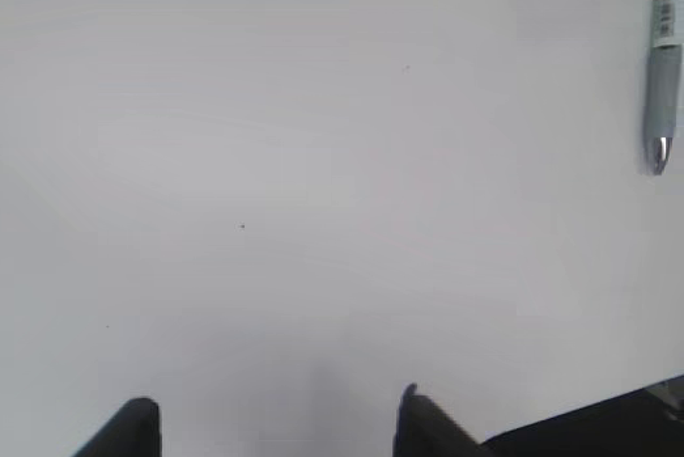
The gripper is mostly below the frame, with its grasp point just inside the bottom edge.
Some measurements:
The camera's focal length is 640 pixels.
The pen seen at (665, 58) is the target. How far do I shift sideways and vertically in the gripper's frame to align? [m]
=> right 0.174 metres / up 0.058 metres
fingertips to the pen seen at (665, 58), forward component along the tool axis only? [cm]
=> around 20.4 centimetres
